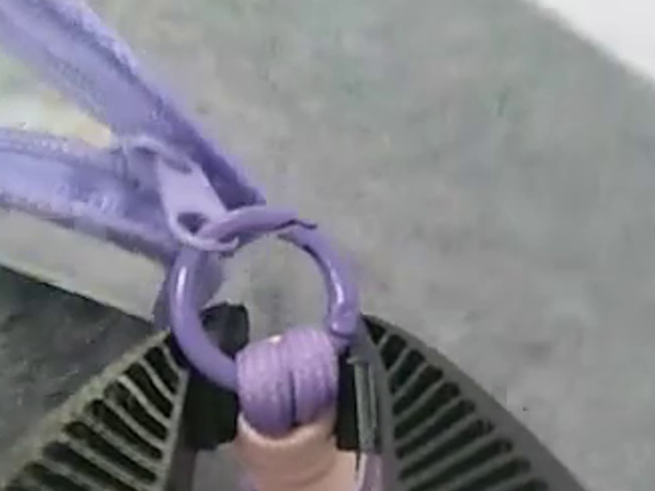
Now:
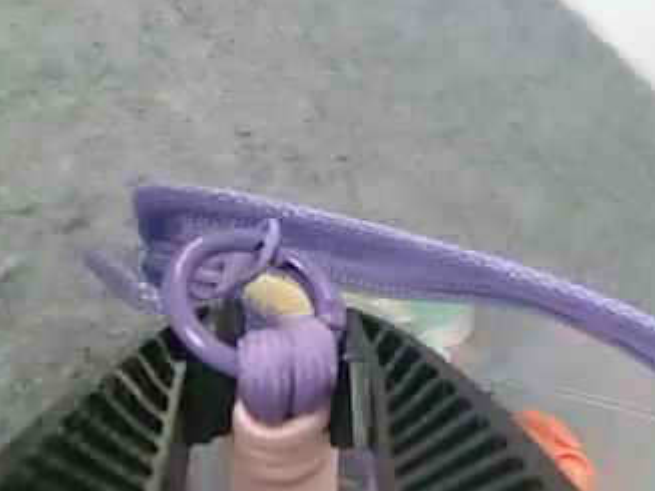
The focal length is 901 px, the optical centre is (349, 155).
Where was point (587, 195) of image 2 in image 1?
[594, 202]
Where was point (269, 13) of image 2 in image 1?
[215, 54]
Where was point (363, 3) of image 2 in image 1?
[318, 30]
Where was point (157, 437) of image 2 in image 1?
on the gripper
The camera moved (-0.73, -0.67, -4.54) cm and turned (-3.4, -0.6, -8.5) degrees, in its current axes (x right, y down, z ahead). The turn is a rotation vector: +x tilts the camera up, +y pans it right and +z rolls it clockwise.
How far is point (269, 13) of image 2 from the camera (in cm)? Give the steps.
Match in image 1: (215, 54)
Lens distortion: small
Without the rotation = (215, 54) rotated by (3.4, 0.6, 8.5) degrees = (244, -18)
Parallax in y = -18 - 13 = -31 px
Pixels from centre = -18 - 155 = -173 px
Depth = (focal length * move down - pixels from centre * move ahead) / parallax = (901 * (-0.67) - (-173) * (-4.54)) / (-31) = (-603.67 - 785.42) / (-31) = -1389.09 / (-31) = 44.8 cm
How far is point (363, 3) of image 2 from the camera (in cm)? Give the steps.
Match in image 1: (318, 30)
Lens distortion: small
Without the rotation = (318, 30) rotated by (3.4, 0.6, 8.5) degrees = (350, -27)
Parallax in y = -27 - 3 = -30 px
Pixels from centre = -27 - 155 = -182 px
Depth = (focal length * move down - pixels from centre * move ahead) / parallax = (901 * (-0.67) - (-182) * (-4.54)) / (-30) = (-603.67 - 826.28) / (-30) = -1429.95 / (-30) = 47.7 cm
